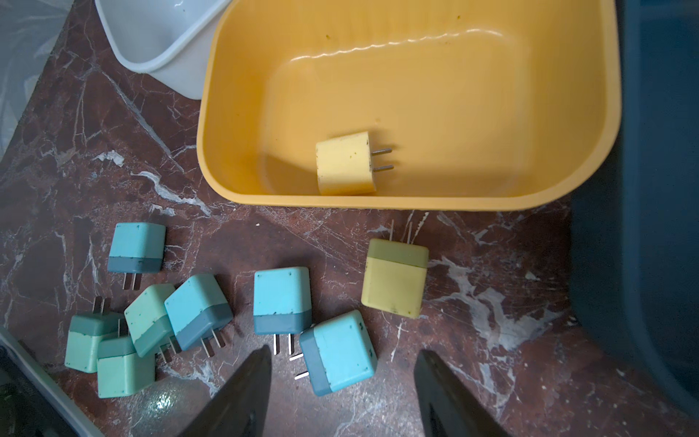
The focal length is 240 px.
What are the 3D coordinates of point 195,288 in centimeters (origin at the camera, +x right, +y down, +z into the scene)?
(-12.4, 5.4, 20.9)

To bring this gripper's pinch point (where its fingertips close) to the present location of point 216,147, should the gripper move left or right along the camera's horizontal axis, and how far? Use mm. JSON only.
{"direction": "left", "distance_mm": 95}

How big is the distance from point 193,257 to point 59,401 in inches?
8.47

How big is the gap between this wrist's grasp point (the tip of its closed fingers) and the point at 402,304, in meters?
0.080

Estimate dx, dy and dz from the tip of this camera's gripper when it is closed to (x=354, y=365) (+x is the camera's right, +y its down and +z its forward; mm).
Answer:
(8, 42, 71)

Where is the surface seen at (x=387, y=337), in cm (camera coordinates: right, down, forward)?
(3.6, 8.4, 18.8)

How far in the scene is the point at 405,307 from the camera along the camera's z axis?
0.538 ft

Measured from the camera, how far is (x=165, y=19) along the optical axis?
29.3 cm

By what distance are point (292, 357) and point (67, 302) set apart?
0.937ft

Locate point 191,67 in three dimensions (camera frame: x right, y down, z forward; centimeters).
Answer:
(-13.5, -12.8, 22.0)

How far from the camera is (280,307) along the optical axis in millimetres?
186

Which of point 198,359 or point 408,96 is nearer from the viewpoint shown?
point 408,96

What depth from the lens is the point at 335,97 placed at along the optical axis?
22.3 cm

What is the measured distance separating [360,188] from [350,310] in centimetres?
9.1

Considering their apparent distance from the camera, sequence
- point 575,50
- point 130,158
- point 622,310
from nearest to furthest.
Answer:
point 622,310 < point 575,50 < point 130,158

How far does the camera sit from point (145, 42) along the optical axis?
0.261 meters

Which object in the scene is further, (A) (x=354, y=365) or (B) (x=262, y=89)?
(B) (x=262, y=89)

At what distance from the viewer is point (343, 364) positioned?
0.552 ft

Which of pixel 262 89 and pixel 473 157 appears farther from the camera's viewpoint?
pixel 262 89

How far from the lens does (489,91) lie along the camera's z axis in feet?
0.621

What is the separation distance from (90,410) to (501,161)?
443 mm

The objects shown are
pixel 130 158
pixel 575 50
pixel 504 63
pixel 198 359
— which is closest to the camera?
pixel 575 50

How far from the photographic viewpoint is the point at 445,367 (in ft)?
0.270

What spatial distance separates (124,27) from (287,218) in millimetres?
246

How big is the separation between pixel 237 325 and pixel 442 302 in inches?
6.98

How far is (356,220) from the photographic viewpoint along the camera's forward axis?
0.207m

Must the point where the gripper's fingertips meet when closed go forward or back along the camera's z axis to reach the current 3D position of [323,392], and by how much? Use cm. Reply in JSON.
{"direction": "forward", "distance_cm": 7.5}
